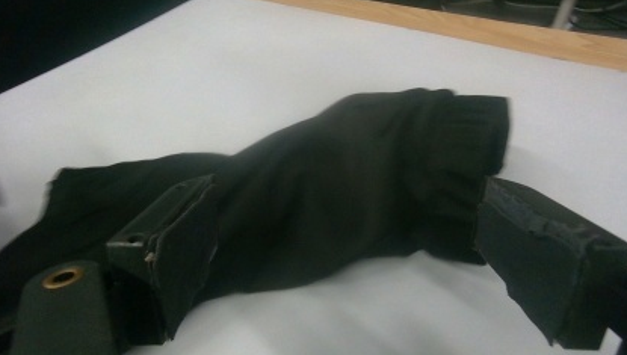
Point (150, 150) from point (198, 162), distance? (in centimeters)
Roughly 8.9 centimeters in a straight line.

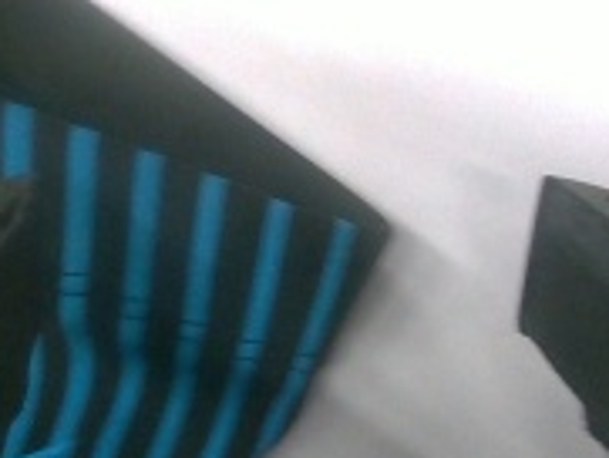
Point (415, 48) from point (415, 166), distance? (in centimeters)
Roughly 2.8 centimeters in a straight line.

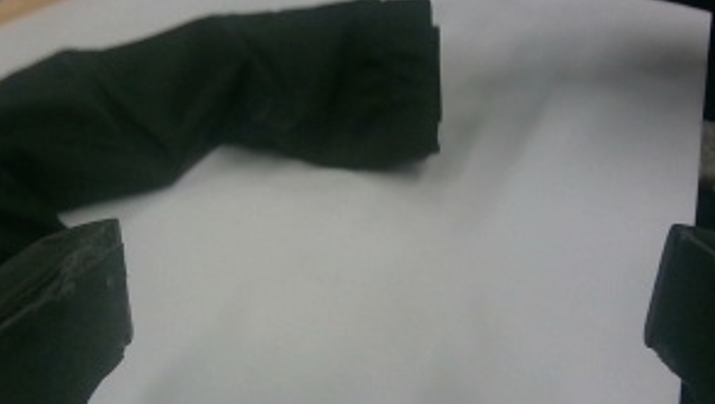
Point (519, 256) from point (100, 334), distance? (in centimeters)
Roughly 21.7 centimeters in a straight line.

